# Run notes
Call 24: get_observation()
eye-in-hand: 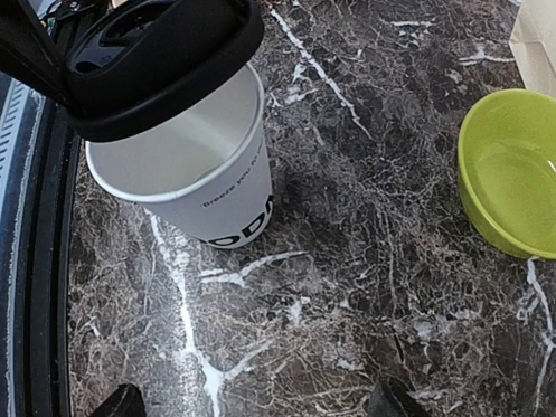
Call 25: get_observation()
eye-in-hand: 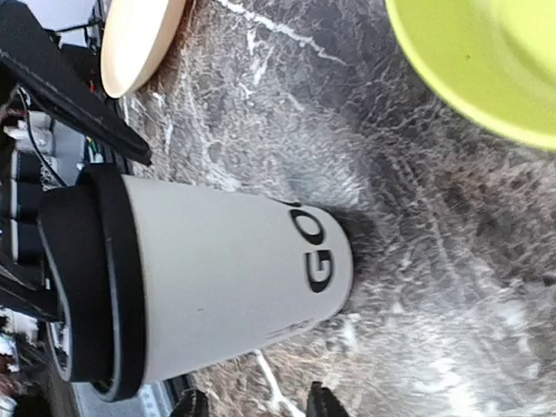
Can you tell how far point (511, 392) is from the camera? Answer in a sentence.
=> The range from the camera to point (511, 392) is 0.117 m.
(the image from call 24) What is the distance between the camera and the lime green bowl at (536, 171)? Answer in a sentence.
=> The estimated depth of the lime green bowl at (536, 171) from the camera is 0.227 m.
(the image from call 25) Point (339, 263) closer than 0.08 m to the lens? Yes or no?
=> No
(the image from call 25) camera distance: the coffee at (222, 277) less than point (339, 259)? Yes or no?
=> Yes
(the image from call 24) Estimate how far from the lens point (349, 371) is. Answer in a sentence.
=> The camera is separated from point (349, 371) by 0.212 m.
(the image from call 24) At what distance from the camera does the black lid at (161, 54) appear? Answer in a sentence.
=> The black lid at (161, 54) has a depth from the camera of 0.106 m.
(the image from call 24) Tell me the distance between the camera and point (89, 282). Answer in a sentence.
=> The depth of point (89, 282) is 0.257 m.
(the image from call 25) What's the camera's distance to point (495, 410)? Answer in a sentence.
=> The picture puts point (495, 410) at a depth of 0.121 m.
